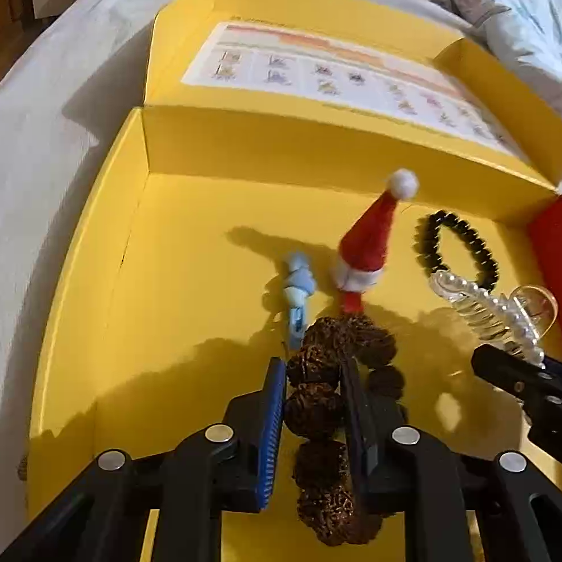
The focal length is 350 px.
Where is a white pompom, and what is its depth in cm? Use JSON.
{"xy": [401, 185], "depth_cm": 15.2}
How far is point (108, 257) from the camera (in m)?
0.158
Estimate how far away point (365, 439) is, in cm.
7.5
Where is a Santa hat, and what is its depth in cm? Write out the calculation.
Position in the image: (363, 247)
Edges: (349, 229), (386, 245)
Span in the image = √((386 - 349)² + (245 - 229)²) = 40 px
True span ≈ 2.1 cm
Distance from the camera = focal length · true span / span in the image = 350 · 2.1 / 40 = 18.4 cm
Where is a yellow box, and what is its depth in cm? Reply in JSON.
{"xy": [167, 321], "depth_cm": 16.9}
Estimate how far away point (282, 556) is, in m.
0.127
